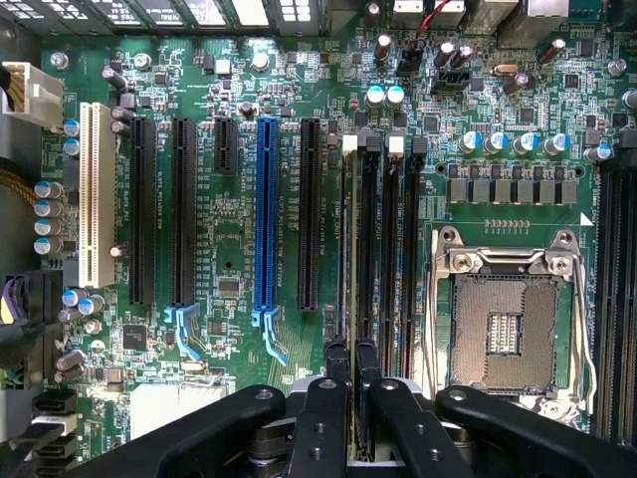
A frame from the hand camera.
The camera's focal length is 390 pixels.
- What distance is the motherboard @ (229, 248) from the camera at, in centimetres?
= 19.4
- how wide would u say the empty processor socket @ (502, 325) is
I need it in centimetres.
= 4.9
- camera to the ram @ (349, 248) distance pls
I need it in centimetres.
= 19.0
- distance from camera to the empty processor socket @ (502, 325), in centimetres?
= 18.9
